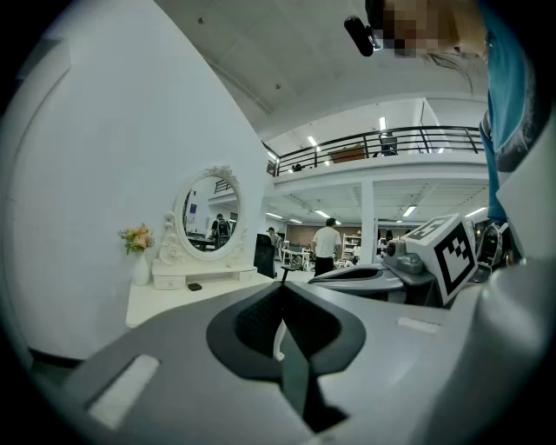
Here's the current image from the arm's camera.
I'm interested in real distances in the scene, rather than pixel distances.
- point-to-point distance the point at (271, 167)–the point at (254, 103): 223 centimeters
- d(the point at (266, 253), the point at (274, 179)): 246 centimeters
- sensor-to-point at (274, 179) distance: 372 centimeters
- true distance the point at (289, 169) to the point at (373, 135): 239 centimeters
